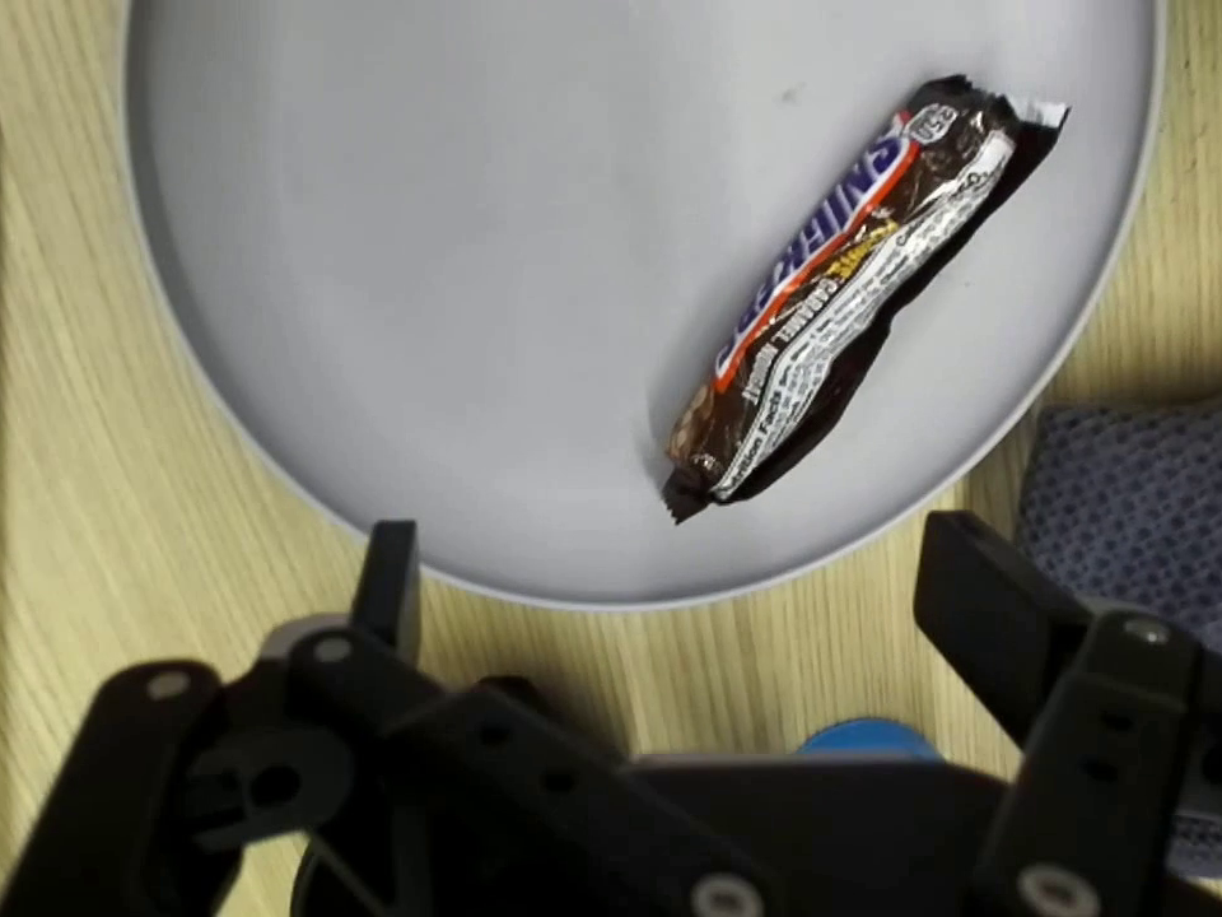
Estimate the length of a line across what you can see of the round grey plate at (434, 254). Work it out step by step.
True size ≈ 25.3 cm
Opposite edges: (169, 304), (1094, 304)
Size in the image = 1094 − 169 = 925 px
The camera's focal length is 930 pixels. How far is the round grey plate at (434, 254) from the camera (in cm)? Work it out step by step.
Distance from the camera = focal length × true size / size in the image = 930 × 25.3 / 925 = 25.4 cm
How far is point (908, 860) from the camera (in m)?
0.08
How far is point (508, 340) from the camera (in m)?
0.27
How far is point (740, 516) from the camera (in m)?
0.29
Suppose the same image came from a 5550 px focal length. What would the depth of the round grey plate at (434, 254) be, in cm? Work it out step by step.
Distance from the camera = focal length × true size / size in the image = 5550 × 25.3 / 925 = 151.8 cm
